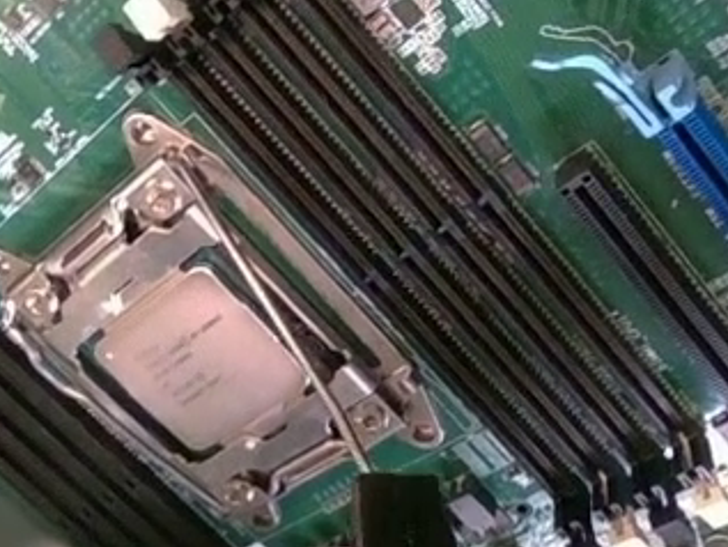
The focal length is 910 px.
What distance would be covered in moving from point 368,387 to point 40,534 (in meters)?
0.13

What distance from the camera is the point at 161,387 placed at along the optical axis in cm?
21.9

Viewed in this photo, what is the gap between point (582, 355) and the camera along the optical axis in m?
0.20

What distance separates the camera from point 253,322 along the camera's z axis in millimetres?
205

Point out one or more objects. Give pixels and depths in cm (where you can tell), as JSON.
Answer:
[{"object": "cpu", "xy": [196, 359], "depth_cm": 21.2}, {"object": "metal-framed socket", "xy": [56, 295], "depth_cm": 21.5}, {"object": "thin wire lever", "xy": [297, 350]}]

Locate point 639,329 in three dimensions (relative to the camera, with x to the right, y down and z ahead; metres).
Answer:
(0.059, 0.012, 0.197)

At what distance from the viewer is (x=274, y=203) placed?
0.642 feet

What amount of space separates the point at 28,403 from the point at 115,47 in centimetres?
11.4

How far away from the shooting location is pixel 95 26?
18.5 centimetres

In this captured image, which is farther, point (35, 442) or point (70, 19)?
point (35, 442)

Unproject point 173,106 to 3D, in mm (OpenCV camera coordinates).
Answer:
(-41, -35, 190)

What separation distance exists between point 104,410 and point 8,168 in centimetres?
6.8

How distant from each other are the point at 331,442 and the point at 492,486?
42 millimetres

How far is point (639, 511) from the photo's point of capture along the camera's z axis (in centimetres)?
20.3

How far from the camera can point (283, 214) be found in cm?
19.7

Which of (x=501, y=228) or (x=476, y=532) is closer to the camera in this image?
(x=501, y=228)

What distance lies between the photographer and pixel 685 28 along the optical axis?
0.537ft

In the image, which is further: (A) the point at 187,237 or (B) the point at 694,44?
(A) the point at 187,237
